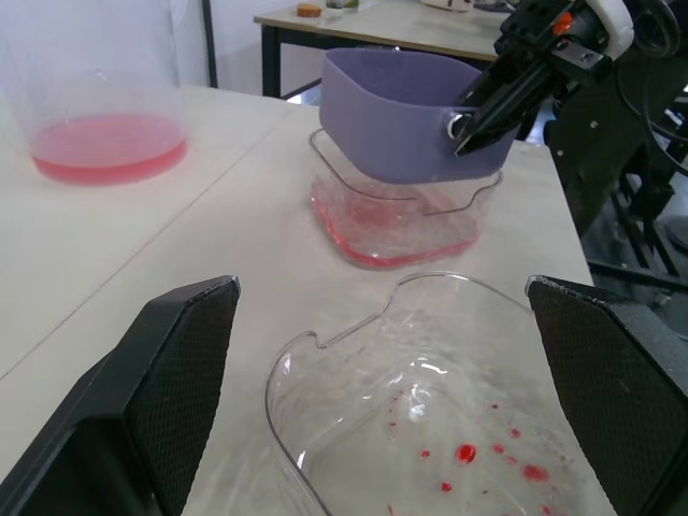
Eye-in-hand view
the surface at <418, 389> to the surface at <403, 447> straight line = 4.0 centimetres
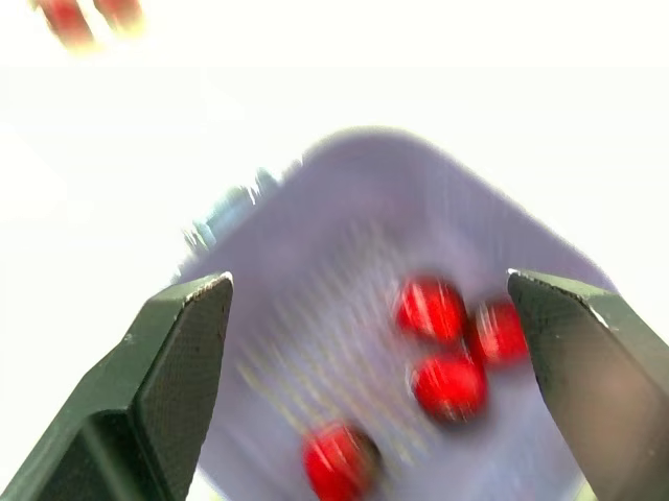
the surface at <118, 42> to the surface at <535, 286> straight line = 32.4 centimetres
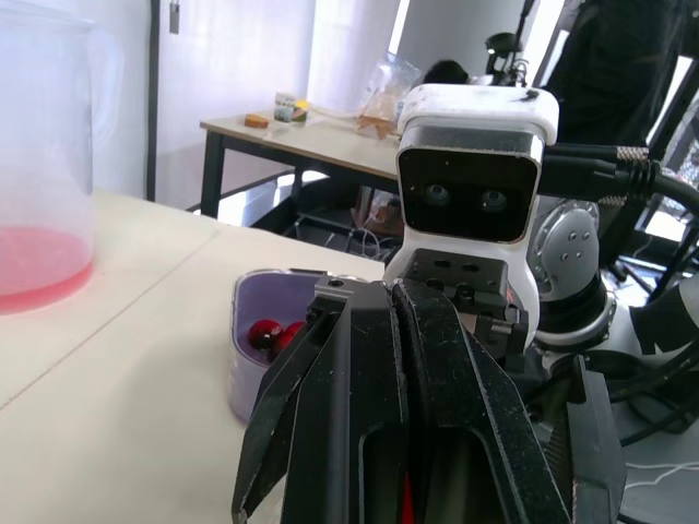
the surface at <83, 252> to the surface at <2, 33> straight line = 21.2 centimetres
